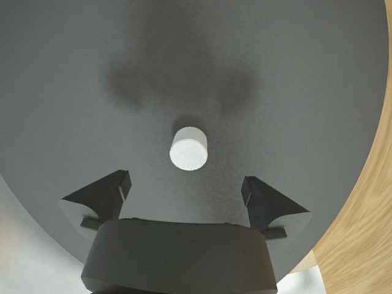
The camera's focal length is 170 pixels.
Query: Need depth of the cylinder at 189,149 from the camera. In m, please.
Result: The camera is 0.142 m from the cylinder at 189,149.
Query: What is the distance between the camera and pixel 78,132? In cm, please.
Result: Looks like 16.7 cm.
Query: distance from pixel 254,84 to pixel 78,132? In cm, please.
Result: It comes to 19.7 cm.
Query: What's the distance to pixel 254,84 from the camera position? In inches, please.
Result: Its depth is about 5.4 in.
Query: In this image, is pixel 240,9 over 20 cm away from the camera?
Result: no
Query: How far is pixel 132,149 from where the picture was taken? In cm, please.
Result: The depth is 17.6 cm.
